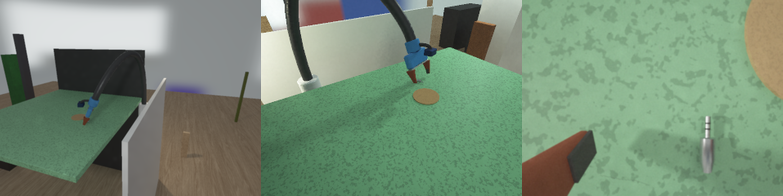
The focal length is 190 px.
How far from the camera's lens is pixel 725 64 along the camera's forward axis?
121 millimetres

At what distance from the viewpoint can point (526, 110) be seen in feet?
0.421

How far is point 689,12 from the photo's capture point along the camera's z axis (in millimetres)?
125

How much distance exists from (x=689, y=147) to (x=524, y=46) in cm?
11.9

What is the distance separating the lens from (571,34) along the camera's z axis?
130mm

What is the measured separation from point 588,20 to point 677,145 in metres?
0.097

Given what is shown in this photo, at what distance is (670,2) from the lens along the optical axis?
0.416 ft

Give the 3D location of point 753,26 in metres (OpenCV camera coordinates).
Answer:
(0.066, -0.047, 0.117)

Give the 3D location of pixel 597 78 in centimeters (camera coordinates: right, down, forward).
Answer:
(-3.3, -1.2, 12.7)

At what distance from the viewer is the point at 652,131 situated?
0.399 feet

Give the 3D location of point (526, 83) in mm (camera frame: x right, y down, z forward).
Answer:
(-74, -8, 129)

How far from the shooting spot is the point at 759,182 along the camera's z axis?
0.114 m

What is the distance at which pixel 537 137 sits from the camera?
0.127 metres

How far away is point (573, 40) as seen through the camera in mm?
129
